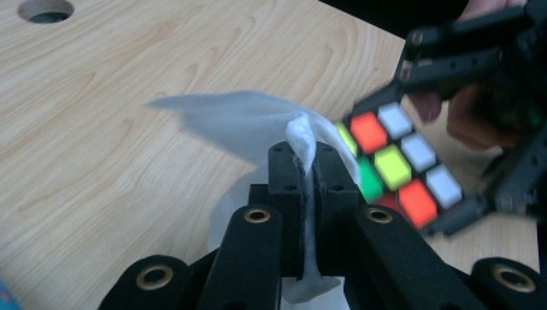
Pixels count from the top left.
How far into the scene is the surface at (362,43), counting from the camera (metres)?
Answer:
0.391 metres from the camera.
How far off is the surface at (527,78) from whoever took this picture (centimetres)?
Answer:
14.6 centimetres.
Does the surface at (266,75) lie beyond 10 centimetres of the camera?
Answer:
Yes
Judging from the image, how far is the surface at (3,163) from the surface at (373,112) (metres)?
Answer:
That's roughly 0.248 metres.
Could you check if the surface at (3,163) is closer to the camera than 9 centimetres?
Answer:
No
